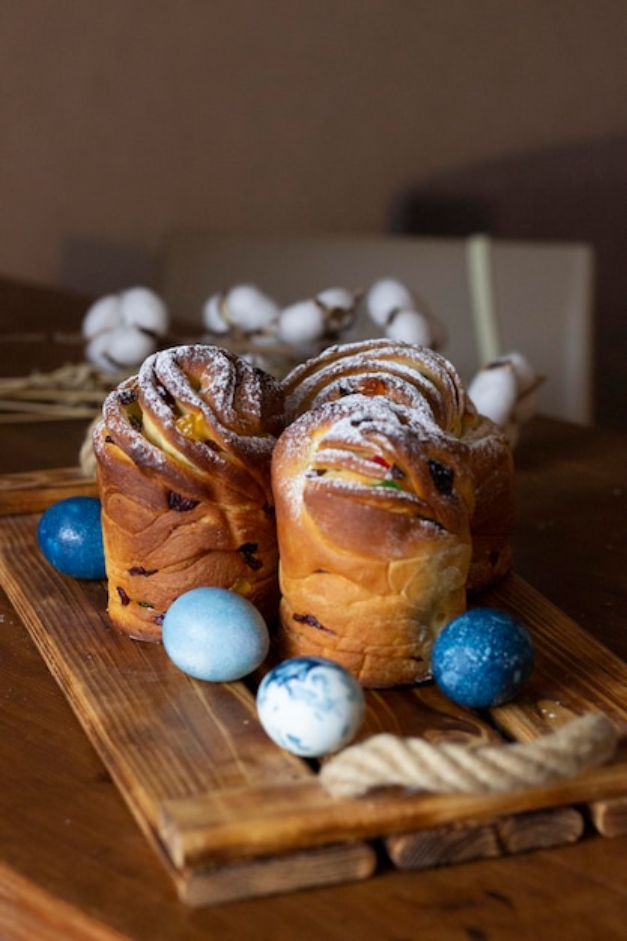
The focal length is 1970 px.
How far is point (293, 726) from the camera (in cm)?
92.2
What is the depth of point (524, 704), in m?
0.996
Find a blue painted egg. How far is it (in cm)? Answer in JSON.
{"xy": [215, 635], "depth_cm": 100.1}
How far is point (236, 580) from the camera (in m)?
1.062
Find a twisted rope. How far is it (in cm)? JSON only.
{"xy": [469, 762], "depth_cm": 88.9}
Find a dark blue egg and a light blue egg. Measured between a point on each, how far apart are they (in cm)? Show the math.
Dark blue egg: pixel (483, 657), depth ≈ 97.4 cm
Light blue egg: pixel (310, 705), depth ≈ 92.2 cm
Gap in the image plane ≈ 8.7 cm
Depth gap = 97.4 - 92.2 = 5.2 cm
Straight-line distance = √(gap in the image plane² + depth gap²) = √(8.7² + 5.2²) = 10.1 cm
